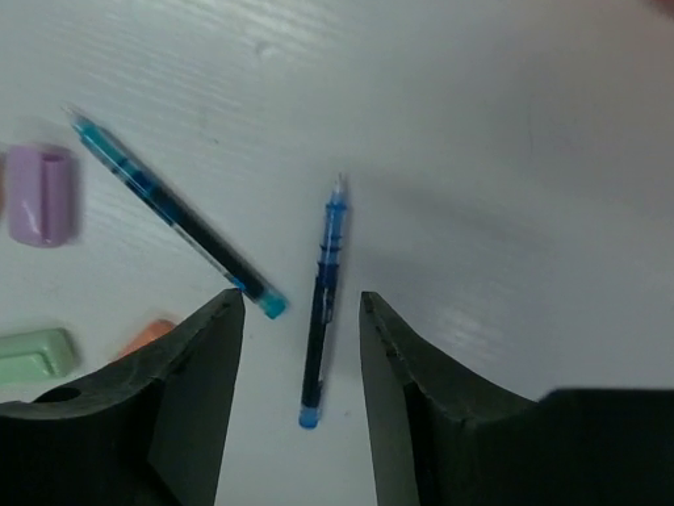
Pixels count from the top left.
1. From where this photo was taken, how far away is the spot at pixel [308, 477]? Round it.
Depth: 27 centimetres.
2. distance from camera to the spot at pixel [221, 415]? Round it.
I'd estimate 12 centimetres.
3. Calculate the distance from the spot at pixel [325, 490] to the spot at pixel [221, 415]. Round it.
Close to 17 centimetres.
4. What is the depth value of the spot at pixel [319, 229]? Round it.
The camera is 22 centimetres from the spot at pixel [319, 229].
